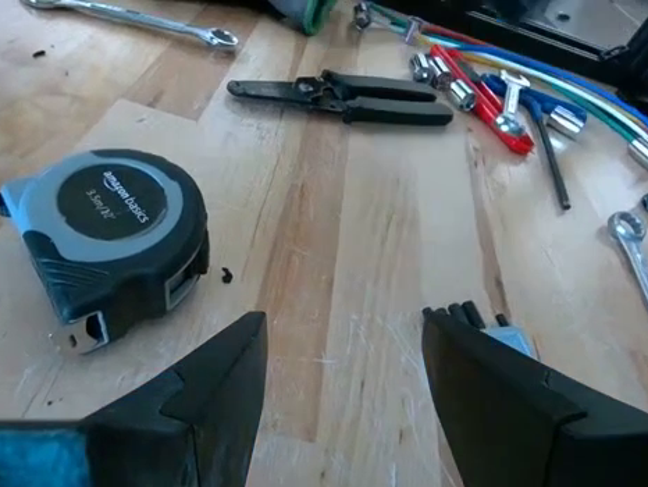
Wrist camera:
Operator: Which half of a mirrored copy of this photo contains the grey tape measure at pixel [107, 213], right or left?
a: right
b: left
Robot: a
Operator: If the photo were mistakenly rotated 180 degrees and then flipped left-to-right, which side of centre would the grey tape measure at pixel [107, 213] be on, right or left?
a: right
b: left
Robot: b
